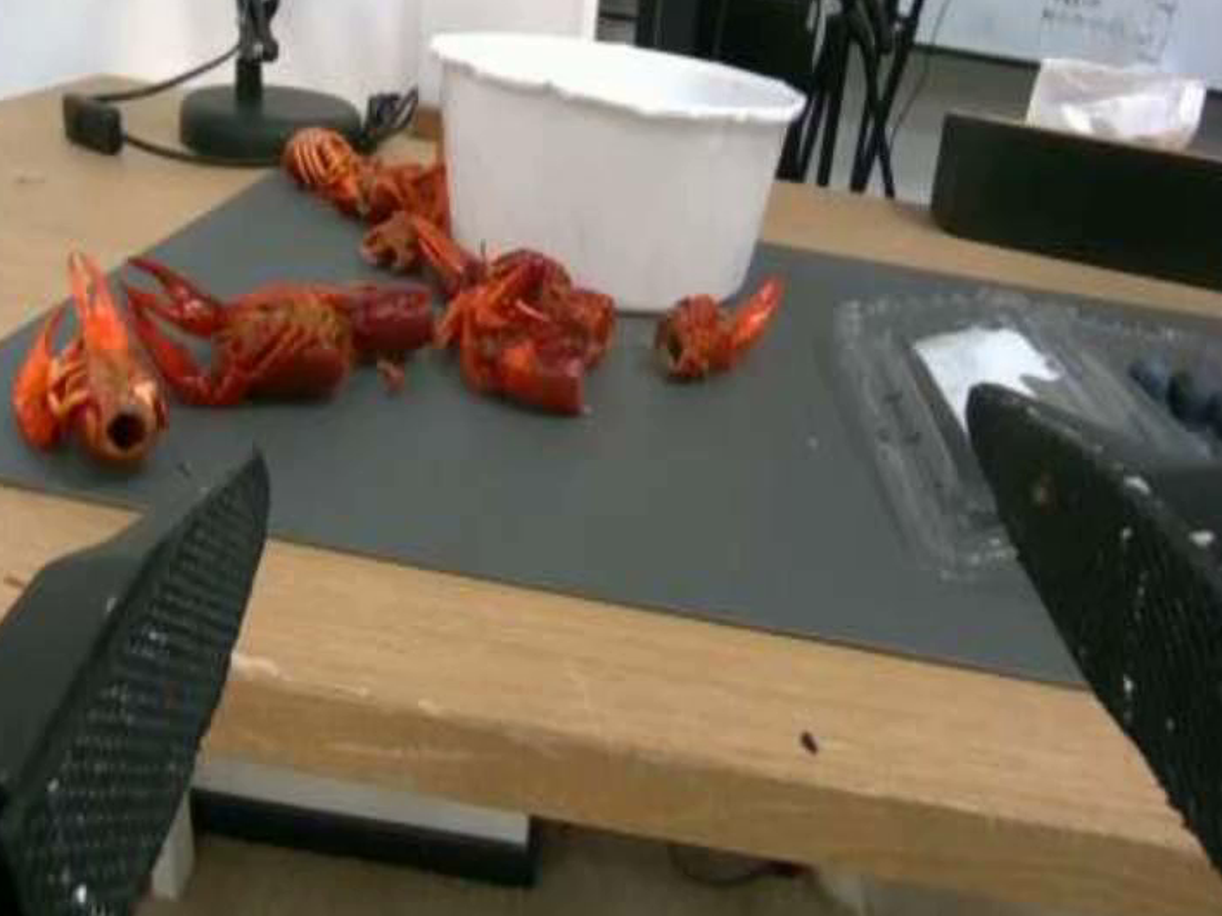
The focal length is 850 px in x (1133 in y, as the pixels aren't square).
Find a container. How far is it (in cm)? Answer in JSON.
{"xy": [609, 158], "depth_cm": 42.3}
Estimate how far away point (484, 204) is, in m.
0.464
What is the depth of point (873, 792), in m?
0.213
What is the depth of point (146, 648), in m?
0.086
